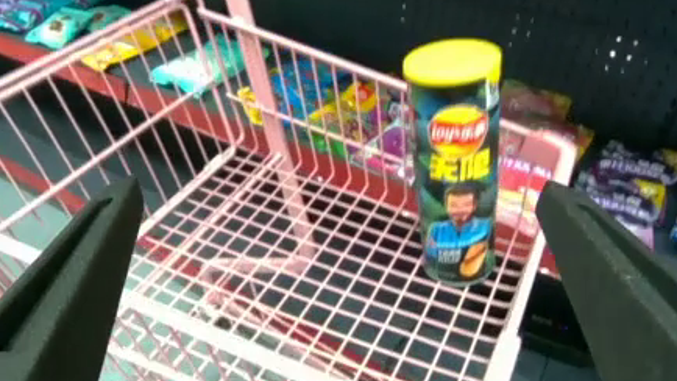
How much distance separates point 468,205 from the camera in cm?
40.9

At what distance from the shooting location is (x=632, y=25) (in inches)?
29.04

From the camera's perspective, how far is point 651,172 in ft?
2.405

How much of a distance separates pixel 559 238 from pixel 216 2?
1.088m

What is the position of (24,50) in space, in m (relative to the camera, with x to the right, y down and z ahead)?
(-0.693, -0.308, 1.077)

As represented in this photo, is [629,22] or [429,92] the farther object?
[629,22]

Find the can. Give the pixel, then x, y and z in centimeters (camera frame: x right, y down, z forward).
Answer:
(454,164), at (8.8, -1.9, 38.8)

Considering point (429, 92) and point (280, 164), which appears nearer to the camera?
point (429, 92)

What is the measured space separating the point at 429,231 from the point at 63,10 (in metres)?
1.073

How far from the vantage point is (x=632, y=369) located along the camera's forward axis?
0.091 meters

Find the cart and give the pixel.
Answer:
(273,256)

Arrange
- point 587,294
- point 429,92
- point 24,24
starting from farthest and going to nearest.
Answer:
1. point 24,24
2. point 429,92
3. point 587,294

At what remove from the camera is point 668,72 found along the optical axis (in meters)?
0.747

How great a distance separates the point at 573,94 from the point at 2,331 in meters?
0.875

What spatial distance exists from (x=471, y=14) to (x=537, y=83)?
0.153 meters

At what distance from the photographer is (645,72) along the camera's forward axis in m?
0.761

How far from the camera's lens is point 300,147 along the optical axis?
2.529 ft

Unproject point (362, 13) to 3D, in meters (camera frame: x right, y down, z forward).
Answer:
(0.042, -0.313, 0.915)

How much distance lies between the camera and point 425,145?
39.0 cm
